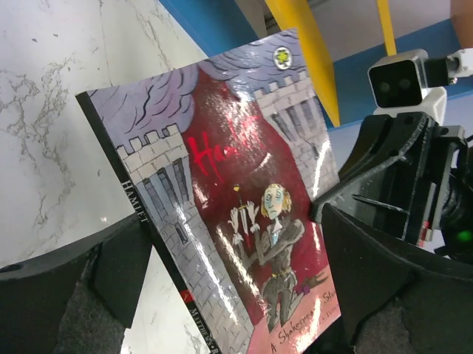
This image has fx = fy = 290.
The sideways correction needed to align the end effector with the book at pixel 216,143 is 1.0 cm to the left.
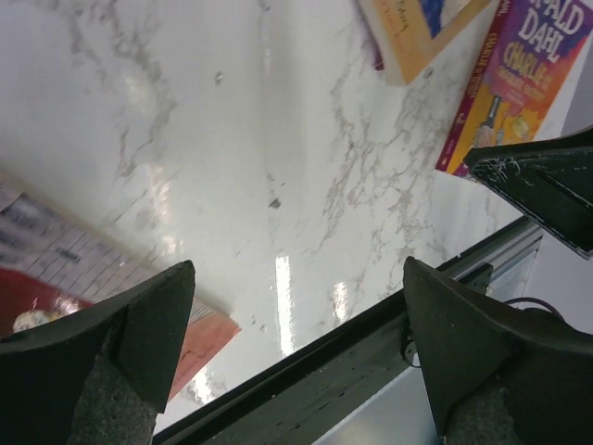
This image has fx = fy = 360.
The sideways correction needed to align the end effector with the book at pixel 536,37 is 22.6 cm to the right.
